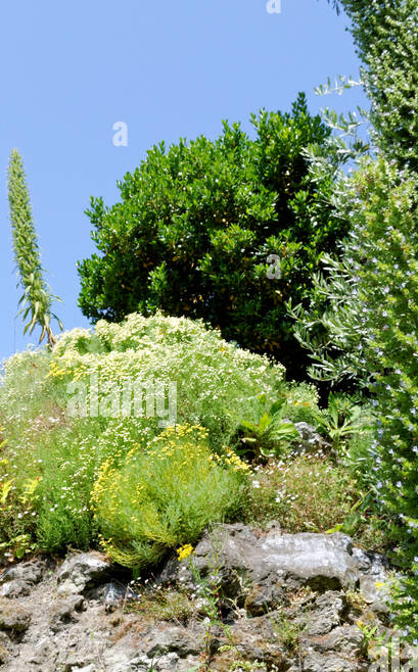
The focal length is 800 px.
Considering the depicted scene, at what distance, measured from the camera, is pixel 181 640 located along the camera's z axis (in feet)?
17.4

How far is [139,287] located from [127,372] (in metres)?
3.21

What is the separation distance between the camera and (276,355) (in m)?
10.7

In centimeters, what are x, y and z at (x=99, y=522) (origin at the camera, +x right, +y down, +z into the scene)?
(-93, 160, 668)

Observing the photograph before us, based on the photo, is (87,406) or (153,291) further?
(153,291)

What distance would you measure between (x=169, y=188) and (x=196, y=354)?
351cm

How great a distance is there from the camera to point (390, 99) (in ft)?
18.0

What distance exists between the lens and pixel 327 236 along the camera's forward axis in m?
10.4

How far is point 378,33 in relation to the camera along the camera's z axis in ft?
19.3

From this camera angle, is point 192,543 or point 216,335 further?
point 216,335

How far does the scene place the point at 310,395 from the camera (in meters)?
8.72

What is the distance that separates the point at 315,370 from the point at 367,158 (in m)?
4.18

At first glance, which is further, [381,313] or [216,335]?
[216,335]

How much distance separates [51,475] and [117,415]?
3.27ft

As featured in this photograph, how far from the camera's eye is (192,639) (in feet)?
17.4

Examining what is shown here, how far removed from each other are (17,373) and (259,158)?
423 centimetres

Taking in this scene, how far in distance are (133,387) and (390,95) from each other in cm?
379

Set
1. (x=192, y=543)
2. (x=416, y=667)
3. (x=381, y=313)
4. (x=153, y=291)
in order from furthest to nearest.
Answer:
(x=153, y=291)
(x=192, y=543)
(x=381, y=313)
(x=416, y=667)

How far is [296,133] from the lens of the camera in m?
10.8

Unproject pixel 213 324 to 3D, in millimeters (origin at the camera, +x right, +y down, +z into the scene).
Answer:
(38, -131, 10961)

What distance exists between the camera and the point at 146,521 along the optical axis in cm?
612

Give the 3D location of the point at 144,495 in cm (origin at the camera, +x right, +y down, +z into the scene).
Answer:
(-52, 130, 640)

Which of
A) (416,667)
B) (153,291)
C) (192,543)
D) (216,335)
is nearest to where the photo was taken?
(416,667)
